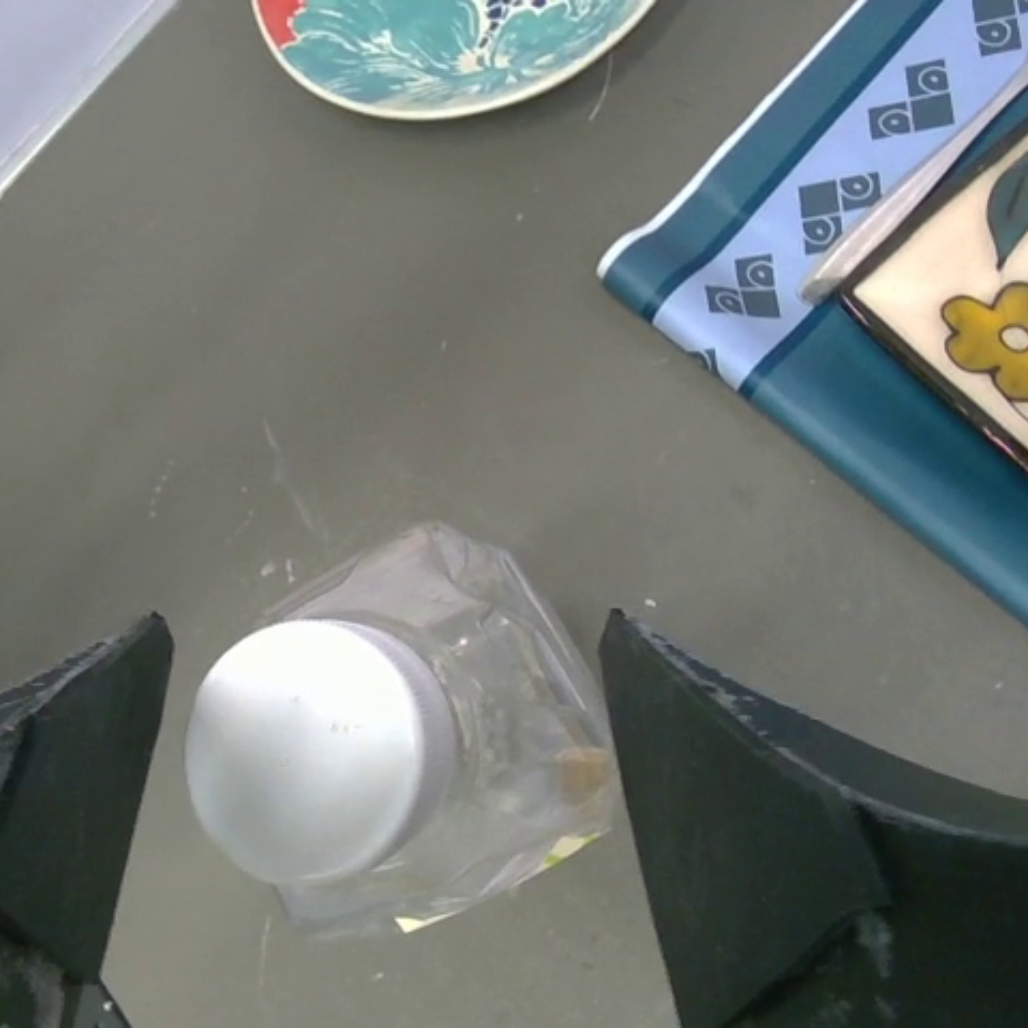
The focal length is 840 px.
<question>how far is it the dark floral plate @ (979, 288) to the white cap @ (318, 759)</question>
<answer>Best guess: 12.6 in.</answer>
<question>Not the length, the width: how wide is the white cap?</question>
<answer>roughly 1.6 in</answer>
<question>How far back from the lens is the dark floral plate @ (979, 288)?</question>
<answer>Depth: 12.2 in.</answer>
